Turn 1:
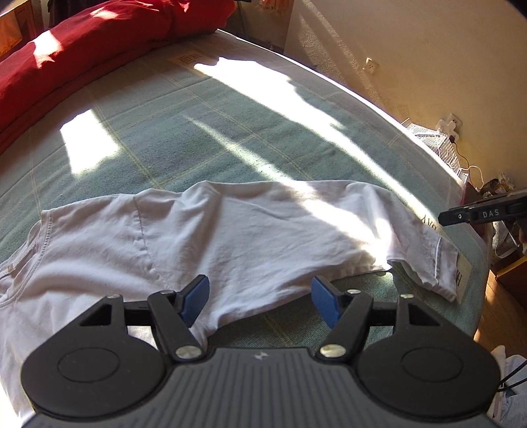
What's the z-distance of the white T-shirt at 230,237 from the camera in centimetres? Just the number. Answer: 25.7
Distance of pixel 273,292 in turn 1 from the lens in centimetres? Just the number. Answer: 22.5
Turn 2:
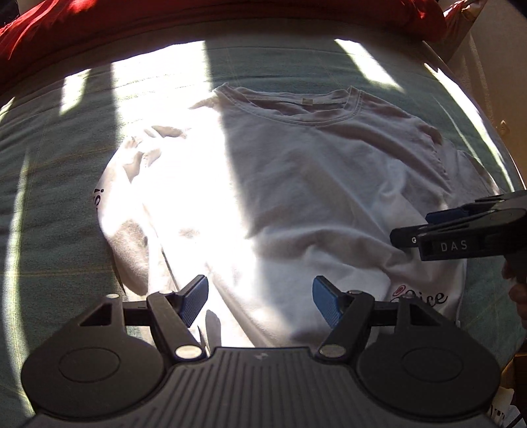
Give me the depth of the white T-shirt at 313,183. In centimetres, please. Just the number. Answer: 24.8
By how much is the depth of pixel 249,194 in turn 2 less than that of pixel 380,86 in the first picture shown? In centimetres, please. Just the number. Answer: 96.1
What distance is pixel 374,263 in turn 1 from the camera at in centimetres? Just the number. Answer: 26.5
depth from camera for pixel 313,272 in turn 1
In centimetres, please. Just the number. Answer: 23.4
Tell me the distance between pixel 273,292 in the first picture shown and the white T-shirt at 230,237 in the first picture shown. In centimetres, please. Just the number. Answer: 7.4
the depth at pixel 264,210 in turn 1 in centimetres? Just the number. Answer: 28.0
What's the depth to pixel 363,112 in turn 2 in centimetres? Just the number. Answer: 30.4
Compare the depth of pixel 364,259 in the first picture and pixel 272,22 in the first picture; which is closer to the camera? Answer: pixel 364,259 in the first picture
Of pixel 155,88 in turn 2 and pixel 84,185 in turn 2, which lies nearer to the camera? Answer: pixel 84,185 in turn 2
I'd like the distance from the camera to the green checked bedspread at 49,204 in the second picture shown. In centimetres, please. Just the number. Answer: 21.1
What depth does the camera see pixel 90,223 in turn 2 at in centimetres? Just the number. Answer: 21.0
